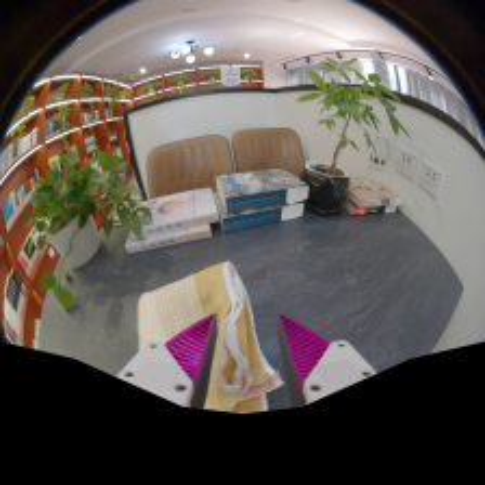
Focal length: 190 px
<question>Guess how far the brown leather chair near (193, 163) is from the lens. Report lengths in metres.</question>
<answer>Approximately 0.815 m</answer>
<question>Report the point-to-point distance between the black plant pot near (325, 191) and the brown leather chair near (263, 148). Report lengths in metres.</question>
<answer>Approximately 0.636 m</answer>
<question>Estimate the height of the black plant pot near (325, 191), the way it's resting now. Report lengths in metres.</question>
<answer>Approximately 0.107 m</answer>
